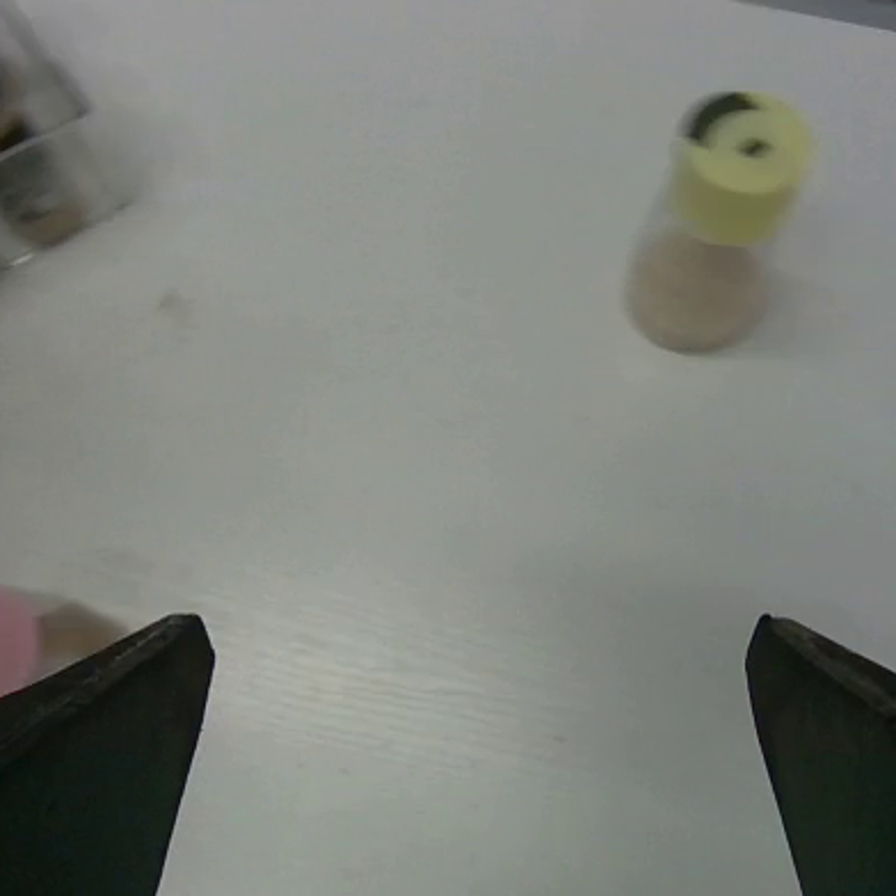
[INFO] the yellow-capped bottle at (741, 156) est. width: 4.5 centimetres
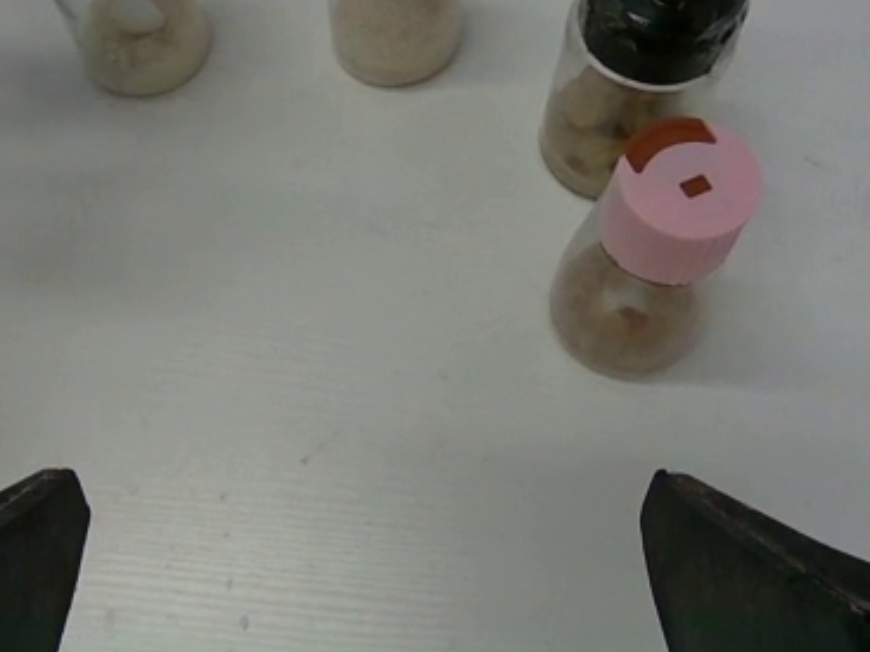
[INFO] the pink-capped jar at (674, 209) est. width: 4.5 centimetres
